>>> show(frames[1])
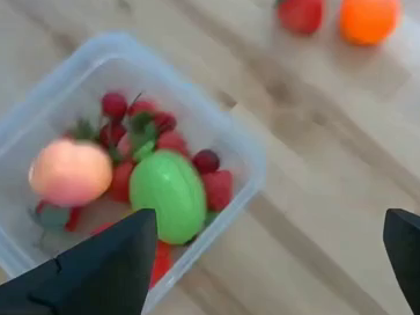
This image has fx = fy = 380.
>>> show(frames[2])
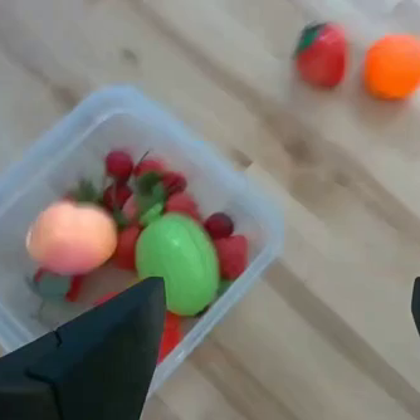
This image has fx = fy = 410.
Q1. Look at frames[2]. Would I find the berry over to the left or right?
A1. left

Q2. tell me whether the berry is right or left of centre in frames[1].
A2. left

